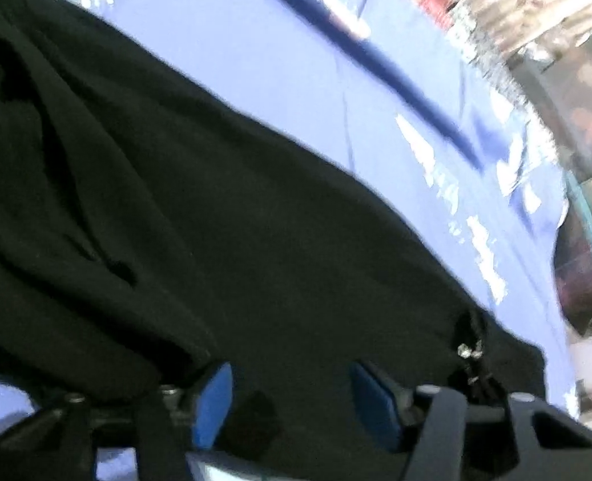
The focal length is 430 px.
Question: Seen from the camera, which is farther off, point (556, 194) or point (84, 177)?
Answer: The more distant is point (556, 194).

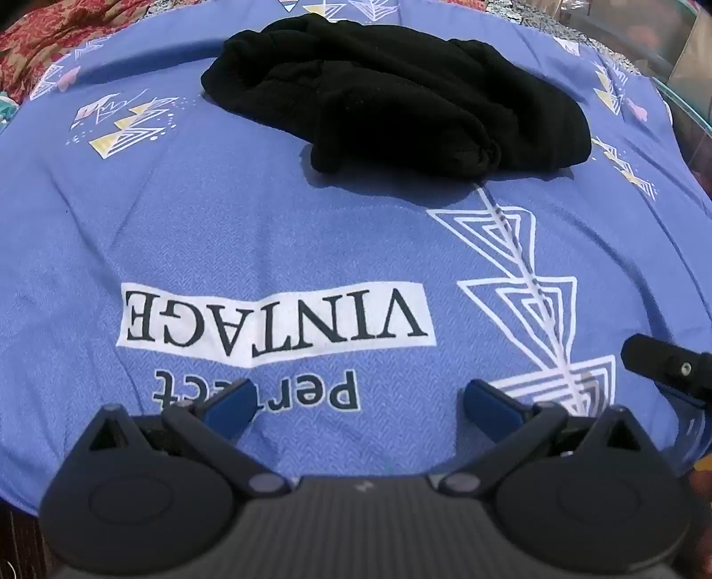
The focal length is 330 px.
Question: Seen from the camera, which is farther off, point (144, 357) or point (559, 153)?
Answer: The more distant is point (559, 153).

